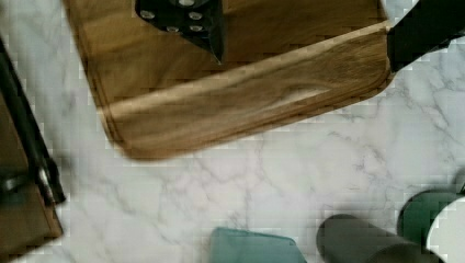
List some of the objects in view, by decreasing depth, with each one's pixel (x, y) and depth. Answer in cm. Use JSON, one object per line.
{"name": "wooden tray", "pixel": [157, 94], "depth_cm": 43.5}
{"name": "teal box", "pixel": [227, 246], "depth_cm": 40.8}
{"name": "dark gray cup", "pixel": [340, 238], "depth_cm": 38.7}

